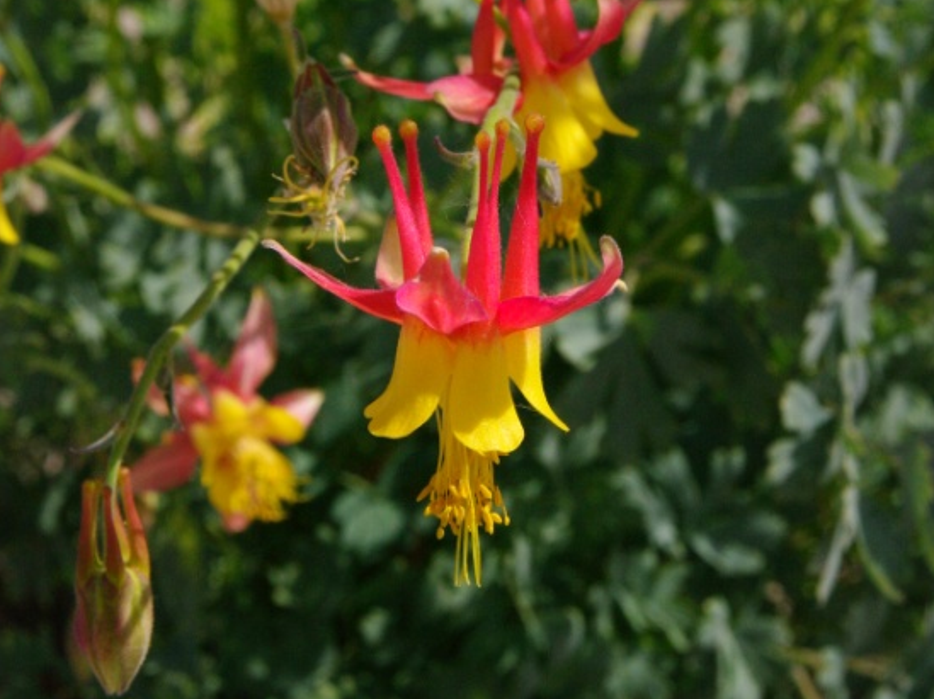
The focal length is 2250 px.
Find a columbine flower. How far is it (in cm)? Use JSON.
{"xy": [463, 332], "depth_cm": 22.2}
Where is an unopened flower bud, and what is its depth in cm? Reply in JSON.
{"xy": [113, 585], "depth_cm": 23.6}
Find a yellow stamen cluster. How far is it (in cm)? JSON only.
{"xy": [463, 500], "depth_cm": 23.2}
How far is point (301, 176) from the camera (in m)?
0.244
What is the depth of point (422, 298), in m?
0.220
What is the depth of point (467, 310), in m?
0.219
